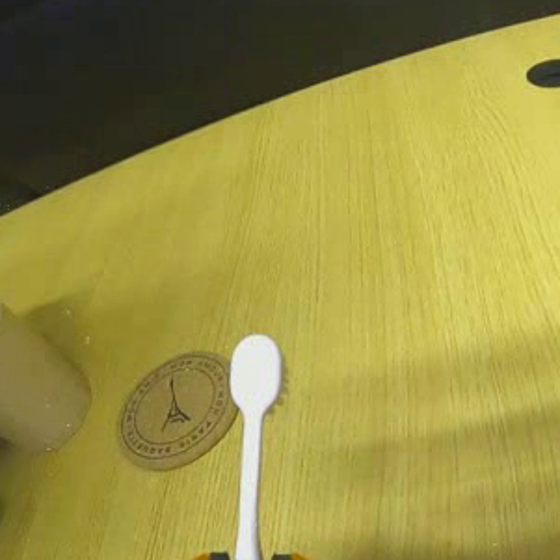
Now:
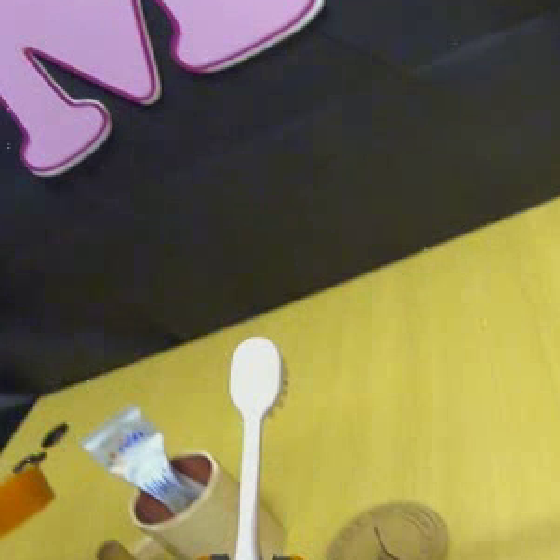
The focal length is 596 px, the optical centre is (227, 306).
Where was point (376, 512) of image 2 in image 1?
[174, 364]
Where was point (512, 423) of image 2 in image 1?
[324, 270]
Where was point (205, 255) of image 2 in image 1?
[45, 110]
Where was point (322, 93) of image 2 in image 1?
out of view
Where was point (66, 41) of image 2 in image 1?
out of view
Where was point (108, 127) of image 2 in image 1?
out of view
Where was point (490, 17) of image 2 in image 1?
out of view
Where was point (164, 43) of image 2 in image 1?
out of view
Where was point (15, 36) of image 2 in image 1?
out of view
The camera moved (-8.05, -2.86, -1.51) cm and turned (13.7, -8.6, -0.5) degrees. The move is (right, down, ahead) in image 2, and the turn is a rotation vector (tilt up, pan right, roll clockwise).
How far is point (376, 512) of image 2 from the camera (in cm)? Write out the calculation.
In image 1: (174, 364)
Lens distortion: too large to triangulate
Depth by eye ~ 38.6 cm
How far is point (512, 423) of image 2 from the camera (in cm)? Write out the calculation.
In image 1: (324, 270)
Lens distortion: too large to triangulate
Depth by eye ~ 37.8 cm
